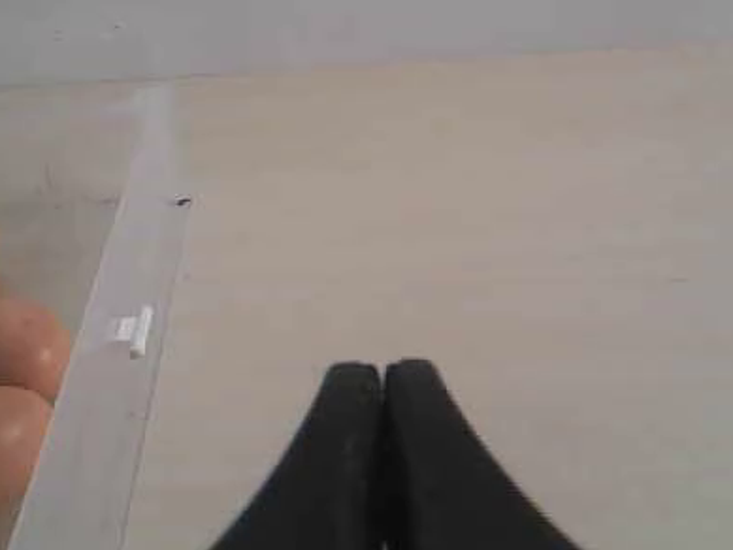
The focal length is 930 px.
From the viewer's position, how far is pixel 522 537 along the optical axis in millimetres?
80

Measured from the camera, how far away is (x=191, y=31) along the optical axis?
672 mm

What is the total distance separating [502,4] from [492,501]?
64.1 centimetres

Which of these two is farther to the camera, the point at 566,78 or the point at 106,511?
the point at 566,78

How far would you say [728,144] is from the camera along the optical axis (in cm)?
58.3

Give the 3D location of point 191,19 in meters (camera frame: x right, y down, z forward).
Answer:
(-0.129, -0.187, 0.666)

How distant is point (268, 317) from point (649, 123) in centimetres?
30.8

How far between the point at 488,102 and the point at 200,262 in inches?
10.15

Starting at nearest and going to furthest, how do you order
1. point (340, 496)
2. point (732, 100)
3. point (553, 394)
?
point (340, 496)
point (553, 394)
point (732, 100)

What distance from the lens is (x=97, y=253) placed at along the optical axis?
49.3 cm

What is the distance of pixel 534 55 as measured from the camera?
2.322 feet

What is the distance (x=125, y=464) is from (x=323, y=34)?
40.2 centimetres

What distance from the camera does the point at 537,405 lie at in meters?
0.398

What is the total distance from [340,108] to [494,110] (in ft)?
0.351

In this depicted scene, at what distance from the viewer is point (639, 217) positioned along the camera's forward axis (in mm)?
516

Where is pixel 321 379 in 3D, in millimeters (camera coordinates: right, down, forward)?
(-20, 45, 413)

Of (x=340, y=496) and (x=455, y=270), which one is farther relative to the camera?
(x=455, y=270)

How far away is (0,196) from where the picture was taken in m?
0.545

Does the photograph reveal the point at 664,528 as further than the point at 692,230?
No

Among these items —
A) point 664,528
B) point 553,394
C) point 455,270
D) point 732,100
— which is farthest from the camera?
point 732,100

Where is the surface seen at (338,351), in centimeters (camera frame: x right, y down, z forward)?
(-1.3, 3.4, 42.8)

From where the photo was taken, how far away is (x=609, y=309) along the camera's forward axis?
45.0cm

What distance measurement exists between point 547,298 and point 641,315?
0.145 feet
